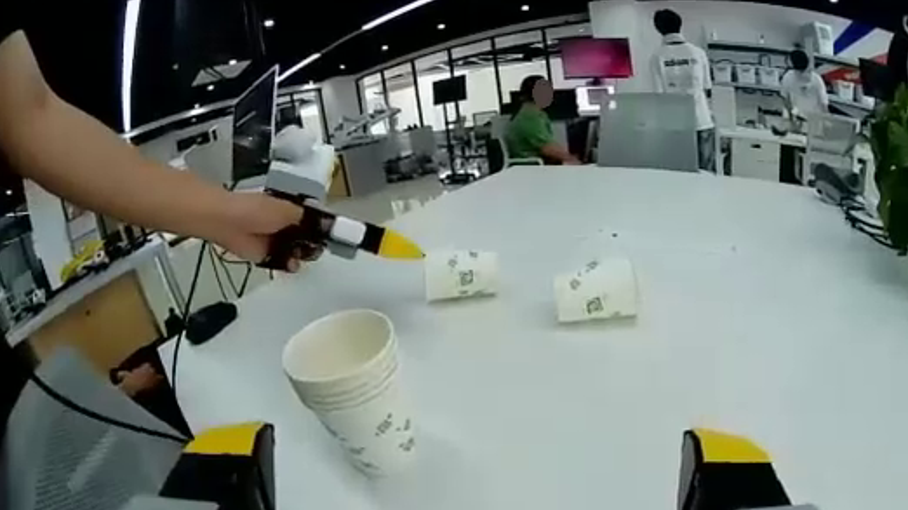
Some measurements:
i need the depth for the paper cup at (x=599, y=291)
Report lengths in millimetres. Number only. 336
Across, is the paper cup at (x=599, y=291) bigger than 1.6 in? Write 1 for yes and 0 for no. 1
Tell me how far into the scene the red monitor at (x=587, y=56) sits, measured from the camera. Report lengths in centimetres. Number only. 262.7
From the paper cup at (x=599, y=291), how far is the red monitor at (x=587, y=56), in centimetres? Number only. 296.0
